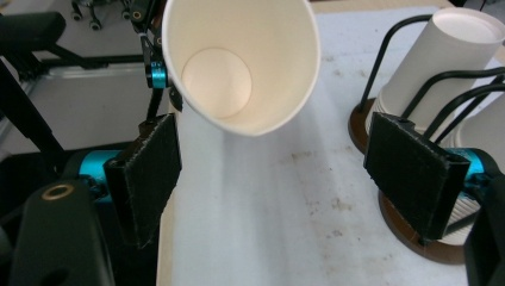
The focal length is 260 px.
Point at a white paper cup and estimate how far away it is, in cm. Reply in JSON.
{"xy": [241, 44], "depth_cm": 15.2}
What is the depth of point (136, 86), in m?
1.35
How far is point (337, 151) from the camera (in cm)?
31.3
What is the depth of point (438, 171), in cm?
7.2
